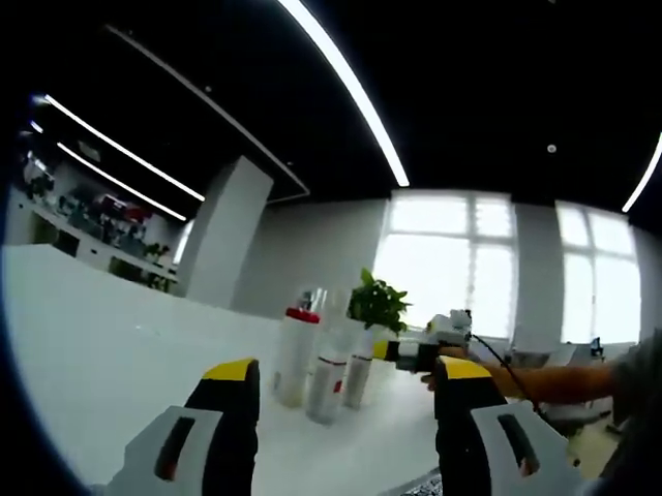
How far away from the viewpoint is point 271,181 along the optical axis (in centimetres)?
312.6

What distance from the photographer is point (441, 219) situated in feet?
8.17

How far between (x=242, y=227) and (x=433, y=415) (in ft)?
9.91

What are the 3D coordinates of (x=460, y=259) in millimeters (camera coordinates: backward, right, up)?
(-2228, 1346, 17)

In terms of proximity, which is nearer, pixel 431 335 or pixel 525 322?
pixel 431 335

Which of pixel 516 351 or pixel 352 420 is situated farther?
pixel 516 351

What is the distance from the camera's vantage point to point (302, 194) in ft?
11.68

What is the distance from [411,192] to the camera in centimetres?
280.0

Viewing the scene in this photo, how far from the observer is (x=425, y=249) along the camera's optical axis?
2461 mm

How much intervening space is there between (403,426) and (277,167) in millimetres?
3413

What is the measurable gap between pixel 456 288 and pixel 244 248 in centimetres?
273.5

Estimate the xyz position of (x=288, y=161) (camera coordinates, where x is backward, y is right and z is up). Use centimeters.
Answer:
(-293.6, -79.5, 147.3)

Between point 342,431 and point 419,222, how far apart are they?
105.78 inches

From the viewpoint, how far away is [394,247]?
2.65 m

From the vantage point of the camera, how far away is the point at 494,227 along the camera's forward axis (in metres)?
2.14

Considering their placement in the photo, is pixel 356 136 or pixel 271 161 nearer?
pixel 356 136

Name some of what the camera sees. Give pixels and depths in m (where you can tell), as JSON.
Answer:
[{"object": "red collar", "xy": [302, 315], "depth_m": 0.264}, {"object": "tall tube", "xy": [359, 374], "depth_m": 0.281}, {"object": "potted green plant", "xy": [378, 304], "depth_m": 0.971}, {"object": "white table", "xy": [124, 362]}]

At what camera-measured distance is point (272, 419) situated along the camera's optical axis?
186 millimetres
